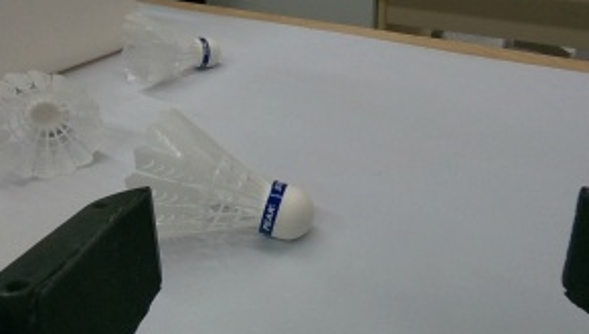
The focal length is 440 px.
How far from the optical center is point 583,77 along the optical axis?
1.146 ft

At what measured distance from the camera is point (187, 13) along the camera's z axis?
58.0cm

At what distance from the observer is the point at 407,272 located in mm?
189

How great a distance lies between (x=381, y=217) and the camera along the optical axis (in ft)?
0.724

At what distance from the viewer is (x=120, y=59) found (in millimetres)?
442

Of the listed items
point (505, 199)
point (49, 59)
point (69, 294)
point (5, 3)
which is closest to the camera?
point (69, 294)

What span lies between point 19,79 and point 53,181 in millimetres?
60

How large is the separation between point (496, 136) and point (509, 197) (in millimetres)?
67

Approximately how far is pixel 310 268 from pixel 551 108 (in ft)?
0.755

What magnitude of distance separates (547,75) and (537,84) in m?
0.024

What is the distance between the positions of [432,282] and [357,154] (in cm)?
10.8

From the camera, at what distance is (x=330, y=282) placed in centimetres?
18.7

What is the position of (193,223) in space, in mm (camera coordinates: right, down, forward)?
(-45, 25, 199)

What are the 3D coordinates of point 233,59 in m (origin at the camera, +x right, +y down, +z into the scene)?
(-0.057, -0.103, 0.428)

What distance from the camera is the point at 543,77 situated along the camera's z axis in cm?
35.4

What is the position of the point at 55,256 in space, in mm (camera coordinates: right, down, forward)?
(-35, 13, 66)

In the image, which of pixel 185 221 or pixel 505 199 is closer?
pixel 185 221

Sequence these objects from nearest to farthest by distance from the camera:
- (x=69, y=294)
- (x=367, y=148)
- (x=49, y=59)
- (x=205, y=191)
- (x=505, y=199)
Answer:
(x=69, y=294)
(x=205, y=191)
(x=505, y=199)
(x=367, y=148)
(x=49, y=59)

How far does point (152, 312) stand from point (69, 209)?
0.317 ft

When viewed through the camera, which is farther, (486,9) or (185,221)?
(486,9)

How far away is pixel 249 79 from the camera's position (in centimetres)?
38.4

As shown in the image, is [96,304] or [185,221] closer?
[96,304]

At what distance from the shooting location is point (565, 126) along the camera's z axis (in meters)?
0.285
